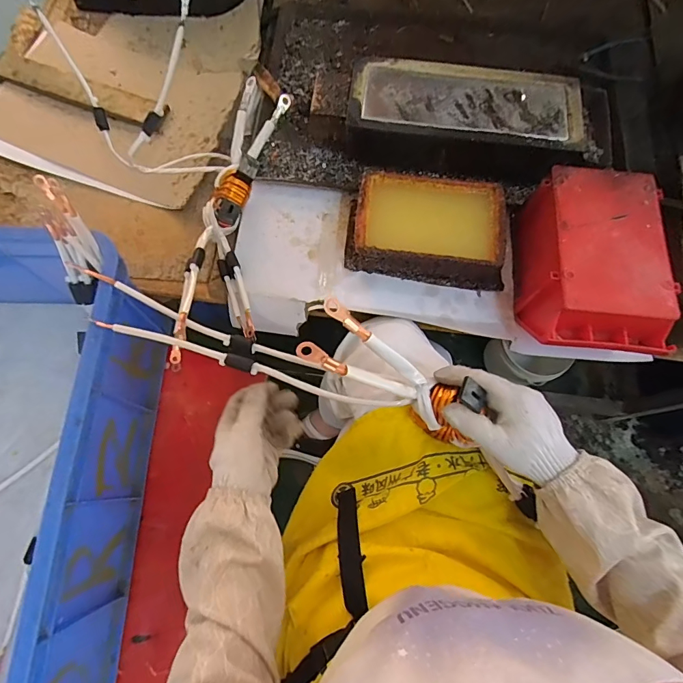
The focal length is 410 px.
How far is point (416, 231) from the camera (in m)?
0.55
